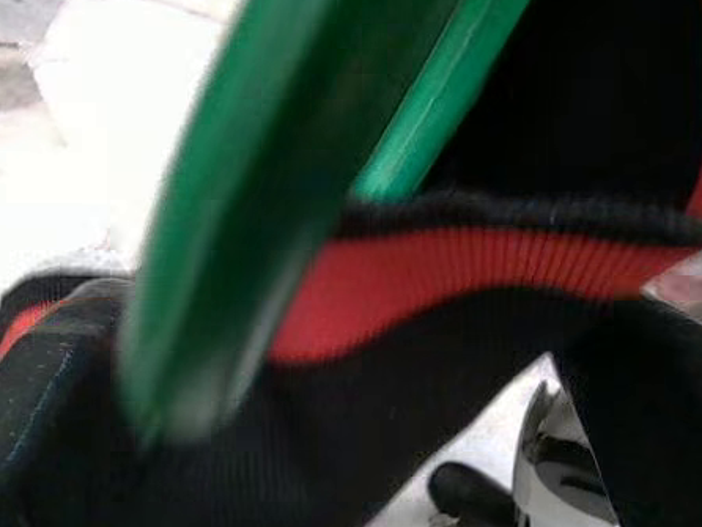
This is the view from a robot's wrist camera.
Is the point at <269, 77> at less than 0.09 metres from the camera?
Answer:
Yes
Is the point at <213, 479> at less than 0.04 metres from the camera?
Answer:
No
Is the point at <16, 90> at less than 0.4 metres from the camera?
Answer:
No
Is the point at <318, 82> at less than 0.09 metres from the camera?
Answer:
Yes
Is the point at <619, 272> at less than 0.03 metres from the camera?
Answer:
No
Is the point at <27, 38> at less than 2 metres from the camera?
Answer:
Yes
